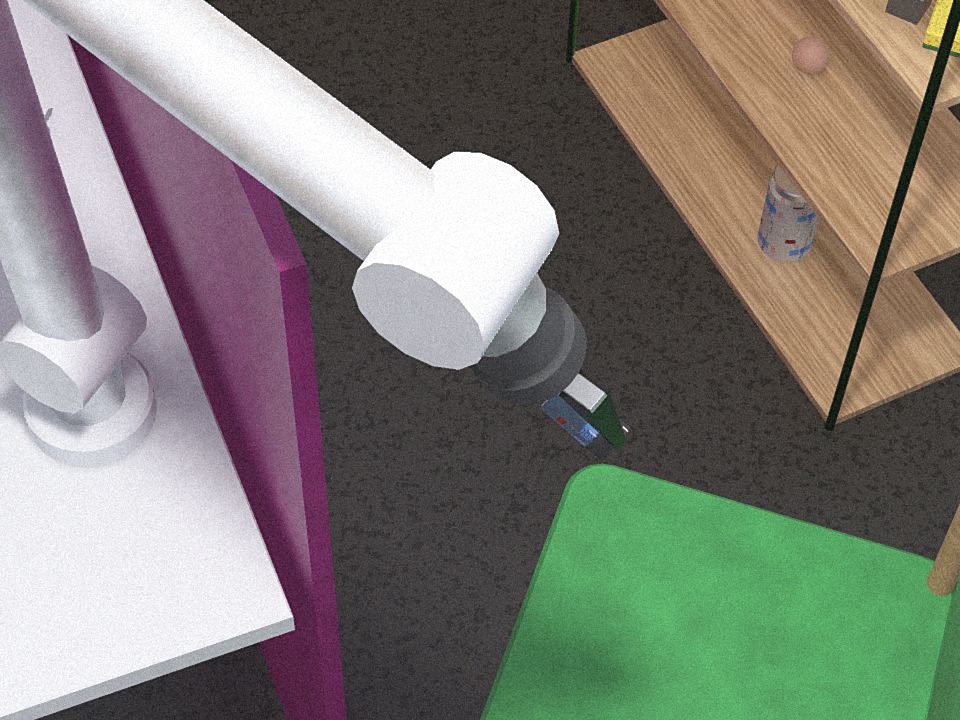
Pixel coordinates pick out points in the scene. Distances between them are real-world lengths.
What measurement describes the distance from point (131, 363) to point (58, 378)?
0.490 ft

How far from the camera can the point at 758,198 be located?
2.876 meters

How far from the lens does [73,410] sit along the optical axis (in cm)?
178.3

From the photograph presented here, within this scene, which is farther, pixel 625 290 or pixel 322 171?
pixel 625 290

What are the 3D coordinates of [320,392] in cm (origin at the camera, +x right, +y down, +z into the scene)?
(-22.0, 4.5, 268.0)

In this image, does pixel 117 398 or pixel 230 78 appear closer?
pixel 230 78

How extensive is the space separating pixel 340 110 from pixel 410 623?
4.343 ft

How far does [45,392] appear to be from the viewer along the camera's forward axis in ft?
5.852

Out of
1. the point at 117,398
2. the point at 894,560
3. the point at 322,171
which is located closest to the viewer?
the point at 322,171

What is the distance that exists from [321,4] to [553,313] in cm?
190.0

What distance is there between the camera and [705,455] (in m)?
2.634

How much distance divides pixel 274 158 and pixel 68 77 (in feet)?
3.220

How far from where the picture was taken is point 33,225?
161.5 cm

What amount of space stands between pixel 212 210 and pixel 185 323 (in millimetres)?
526

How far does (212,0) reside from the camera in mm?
3107

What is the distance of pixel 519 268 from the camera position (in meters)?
1.224

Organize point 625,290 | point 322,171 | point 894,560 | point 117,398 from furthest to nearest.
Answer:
1. point 625,290
2. point 894,560
3. point 117,398
4. point 322,171

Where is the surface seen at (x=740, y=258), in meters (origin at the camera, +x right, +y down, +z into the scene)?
(0.376, -0.147, 2.811)

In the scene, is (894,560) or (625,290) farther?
(625,290)

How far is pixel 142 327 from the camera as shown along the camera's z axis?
5.934 feet

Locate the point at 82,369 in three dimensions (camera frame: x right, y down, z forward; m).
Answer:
(-0.356, 0.009, 1.743)

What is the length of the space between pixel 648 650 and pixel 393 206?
860 mm

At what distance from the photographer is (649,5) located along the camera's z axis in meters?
3.120
